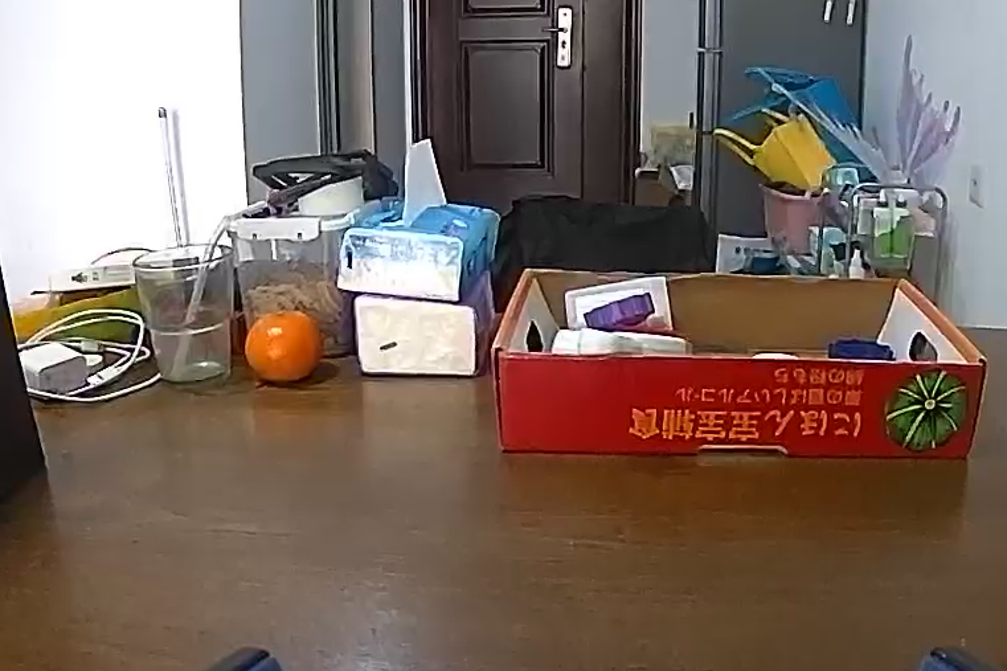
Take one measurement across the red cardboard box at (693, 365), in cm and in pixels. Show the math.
True size ≈ 32.3 cm
Endpoints: (493, 361), (984, 371)
Size in pixels = √((984 − 493)² + (371 − 361)²) = 491 px
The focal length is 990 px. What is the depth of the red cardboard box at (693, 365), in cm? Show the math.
Distance = focal length × true size / size in pixels = 990 × 32.3 / 491 = 65.1 cm
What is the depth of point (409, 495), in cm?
59.7
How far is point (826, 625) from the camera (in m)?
0.468
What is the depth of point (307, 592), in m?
0.490
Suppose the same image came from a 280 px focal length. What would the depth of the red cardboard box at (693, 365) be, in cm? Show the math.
Distance = focal length × true size / size in pixels = 280 × 32.3 / 491 = 18.4 cm
